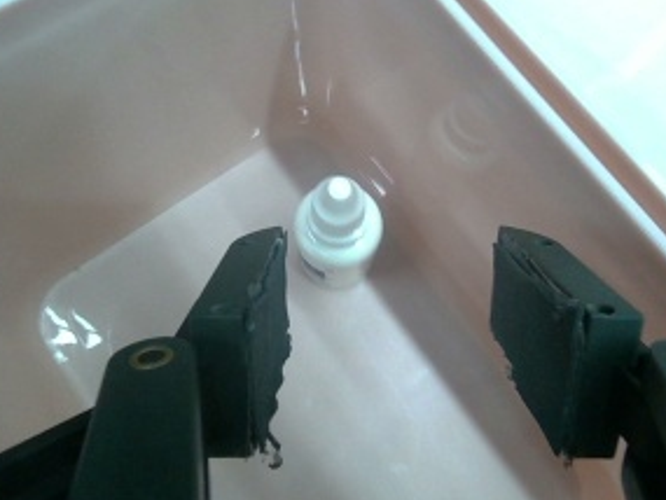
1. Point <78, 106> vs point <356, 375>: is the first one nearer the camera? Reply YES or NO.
YES.
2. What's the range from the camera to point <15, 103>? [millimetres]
128 mm.
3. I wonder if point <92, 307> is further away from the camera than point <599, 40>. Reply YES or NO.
NO.
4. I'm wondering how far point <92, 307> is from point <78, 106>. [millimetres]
102 mm.
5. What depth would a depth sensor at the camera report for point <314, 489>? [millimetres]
202 mm.
